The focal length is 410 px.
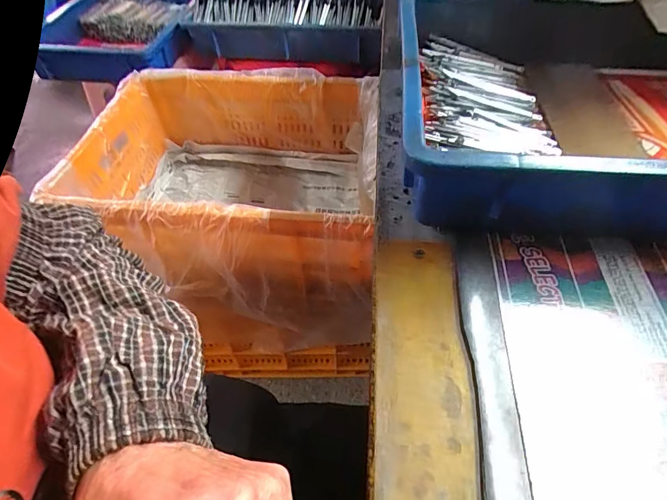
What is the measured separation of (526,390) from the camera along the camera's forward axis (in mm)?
233

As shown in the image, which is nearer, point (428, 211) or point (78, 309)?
point (78, 309)

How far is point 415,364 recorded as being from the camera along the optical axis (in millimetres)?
245

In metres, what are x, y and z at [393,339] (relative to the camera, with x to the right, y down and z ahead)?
(0.037, 0.056, 0.255)

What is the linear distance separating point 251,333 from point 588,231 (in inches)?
21.89

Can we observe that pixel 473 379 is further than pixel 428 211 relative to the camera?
No

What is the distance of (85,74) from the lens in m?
0.83

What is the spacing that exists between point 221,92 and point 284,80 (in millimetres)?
126

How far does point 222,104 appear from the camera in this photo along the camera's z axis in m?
0.77

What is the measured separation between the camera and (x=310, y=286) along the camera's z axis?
0.62 meters

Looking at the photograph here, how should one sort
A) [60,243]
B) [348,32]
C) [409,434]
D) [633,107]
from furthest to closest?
[348,32] > [633,107] > [60,243] > [409,434]

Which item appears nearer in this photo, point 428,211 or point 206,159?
point 428,211

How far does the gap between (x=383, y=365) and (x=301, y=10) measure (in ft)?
2.80

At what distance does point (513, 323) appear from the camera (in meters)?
0.26

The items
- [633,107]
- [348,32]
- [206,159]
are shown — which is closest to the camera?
[633,107]

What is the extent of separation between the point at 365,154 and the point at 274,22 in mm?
388

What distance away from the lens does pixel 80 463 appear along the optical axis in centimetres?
17.4

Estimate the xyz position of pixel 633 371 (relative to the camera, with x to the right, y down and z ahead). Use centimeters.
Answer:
(17.6, 7.1, 24.0)

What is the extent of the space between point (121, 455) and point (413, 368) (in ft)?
0.51

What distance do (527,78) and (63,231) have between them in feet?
1.45

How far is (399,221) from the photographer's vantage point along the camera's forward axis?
32.7cm

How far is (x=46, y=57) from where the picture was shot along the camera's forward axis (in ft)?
2.68

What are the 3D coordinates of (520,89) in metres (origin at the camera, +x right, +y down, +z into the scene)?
(0.187, -0.161, 0.410)
